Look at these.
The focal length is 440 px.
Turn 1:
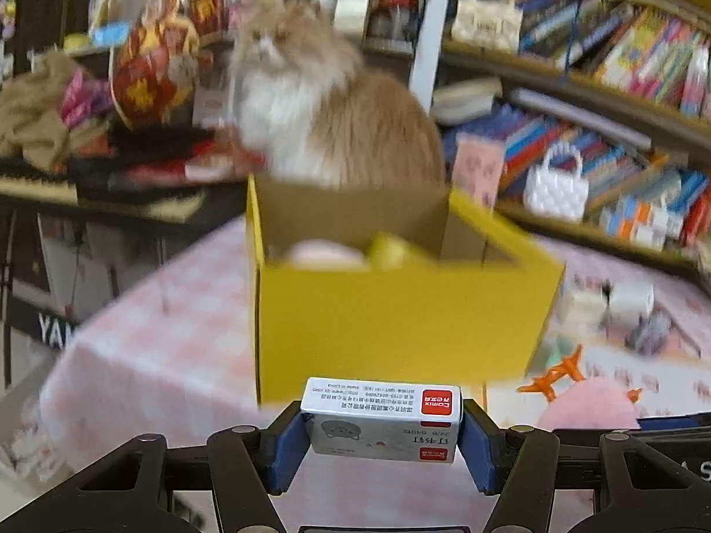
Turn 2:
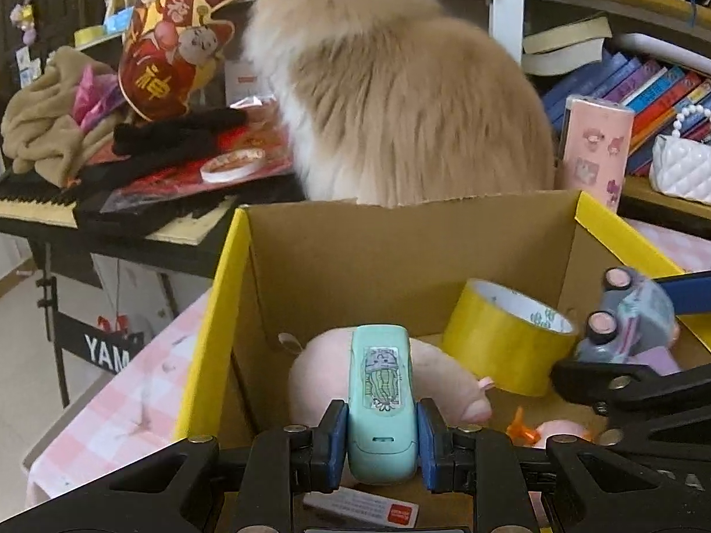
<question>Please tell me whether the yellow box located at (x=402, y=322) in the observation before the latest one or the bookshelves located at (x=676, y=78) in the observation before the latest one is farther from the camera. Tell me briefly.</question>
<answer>Farther: the bookshelves</answer>
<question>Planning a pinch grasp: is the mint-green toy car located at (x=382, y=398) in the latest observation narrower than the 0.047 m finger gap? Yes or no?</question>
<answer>Yes</answer>
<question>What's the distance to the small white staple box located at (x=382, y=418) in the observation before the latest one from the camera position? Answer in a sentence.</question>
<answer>It's roughly 0.131 m from the lens.</answer>
